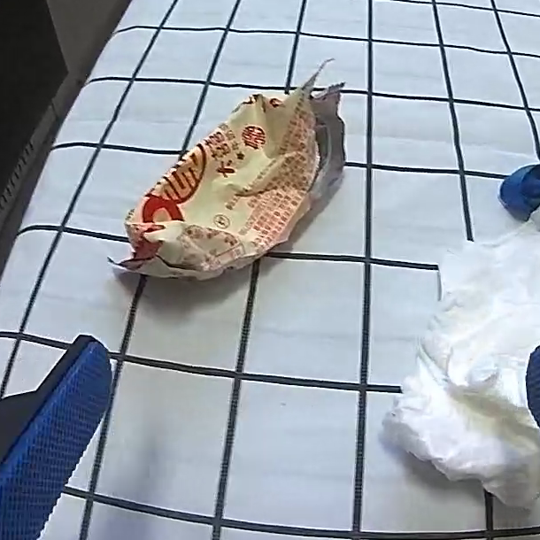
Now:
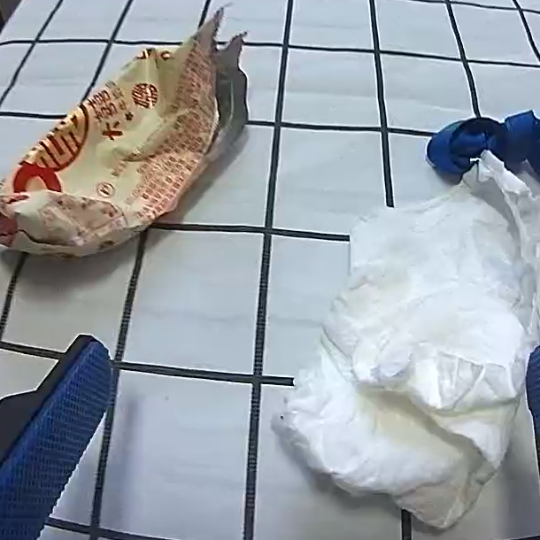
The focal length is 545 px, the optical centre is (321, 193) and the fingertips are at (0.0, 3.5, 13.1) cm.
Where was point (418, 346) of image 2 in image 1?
[501, 357]
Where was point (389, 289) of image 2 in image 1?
[474, 310]
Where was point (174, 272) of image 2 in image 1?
[286, 295]
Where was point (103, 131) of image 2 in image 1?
[217, 168]
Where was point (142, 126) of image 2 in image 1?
[252, 165]
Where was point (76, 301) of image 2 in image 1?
[196, 320]
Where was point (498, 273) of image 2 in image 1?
out of view
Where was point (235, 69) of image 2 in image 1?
[333, 116]
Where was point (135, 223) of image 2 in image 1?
[251, 252]
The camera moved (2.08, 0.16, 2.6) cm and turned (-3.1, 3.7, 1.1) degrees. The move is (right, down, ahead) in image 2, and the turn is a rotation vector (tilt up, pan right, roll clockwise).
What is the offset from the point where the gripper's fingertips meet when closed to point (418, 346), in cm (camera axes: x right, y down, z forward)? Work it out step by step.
In image 1: (501, 357)
Lens distortion: too large to triangulate
Estimated depth ~ 12.5 cm
Right of the camera ~ 2.3 cm
Down from the camera ~ 3.7 cm
Offset = (right, down, depth) - fingertips = (2.3, 3.7, 12.5) - (0.0, 3.5, 13.1) = (2.3, 0.2, -0.6) cm
Between the fingers? maybe
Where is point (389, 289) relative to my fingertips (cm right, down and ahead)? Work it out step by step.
In image 1: (474, 310)
Lens distortion: too large to triangulate
Estimated depth ~ 14.2 cm
Right of the camera = (x - centre x) * depth / focal length = (389 - 321) * 14.2 / 545 = 1.8 cm
Down from the camera = (y - centre y) * depth / focal length = (289 - 193) * 14.2 / 545 = 2.5 cm
Offset = (right, down, depth) - fingertips = (1.8, 2.5, 14.2) - (0.0, 3.5, 13.1) = (1.8, -1.0, 1.1) cm
Between the fingers? maybe
